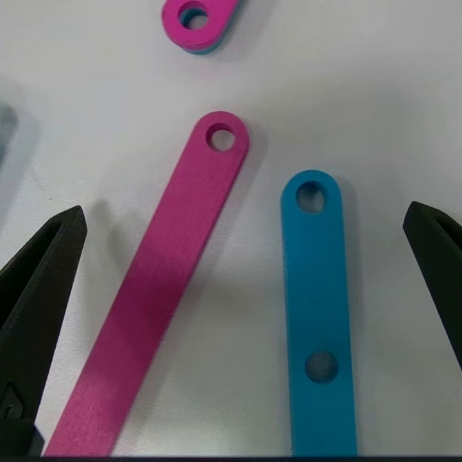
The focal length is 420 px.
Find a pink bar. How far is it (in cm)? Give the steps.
Pixel: (148, 297)
Endpoints: (124, 278), (178, 303)
Size in pixels = sqrt((178 - 124)**2 + (303 - 278)**2) = 60 px
Real size ~ 1.9 cm
Distance = focal length * real size / size in pixels = 420 * 1.9 / 60 = 13.3 cm
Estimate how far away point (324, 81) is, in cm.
13.7
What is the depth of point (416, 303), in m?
0.129
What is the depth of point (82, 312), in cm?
13.4
